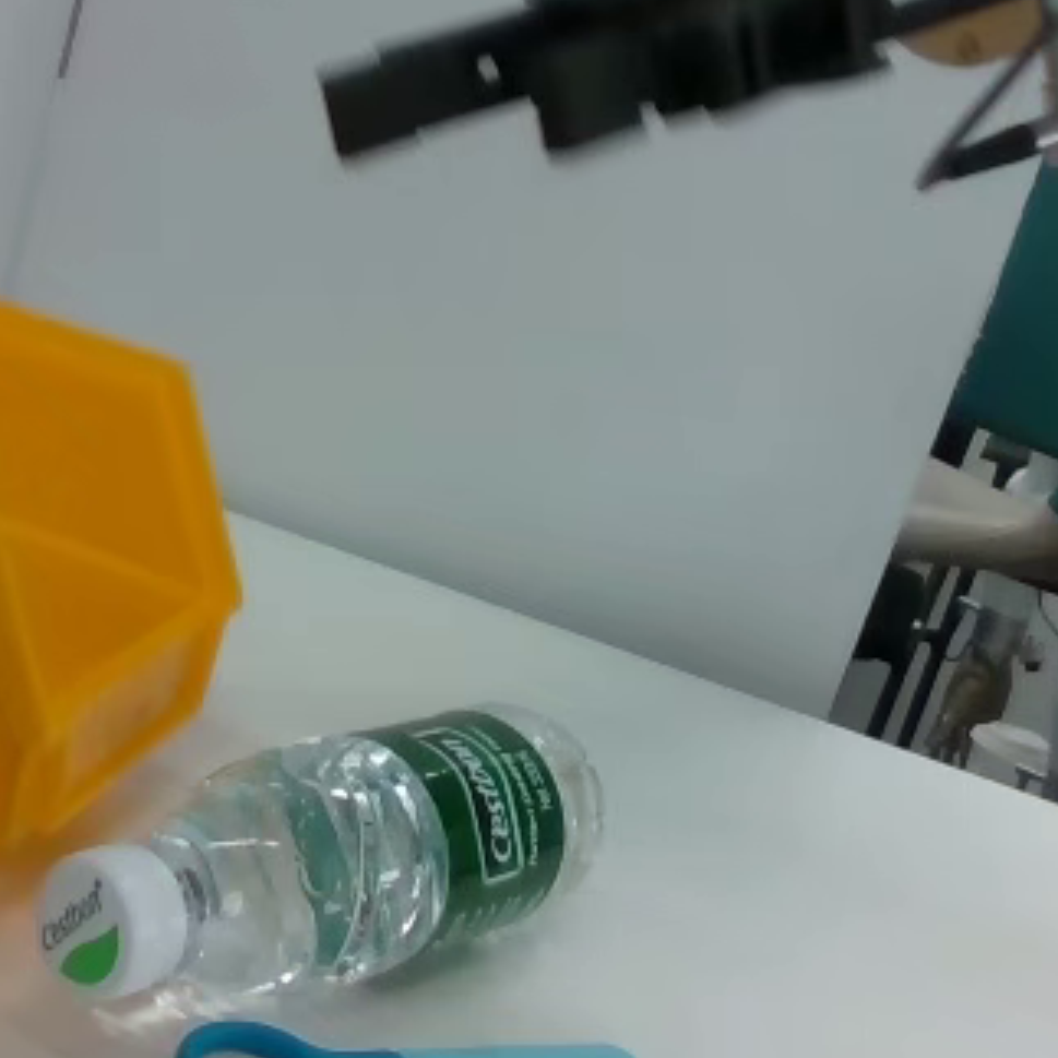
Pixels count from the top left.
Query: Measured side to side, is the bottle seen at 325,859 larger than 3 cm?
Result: Yes.
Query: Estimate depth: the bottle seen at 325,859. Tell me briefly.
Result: Roughly 46.6 cm.
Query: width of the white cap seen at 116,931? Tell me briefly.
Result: 3.3 cm wide.
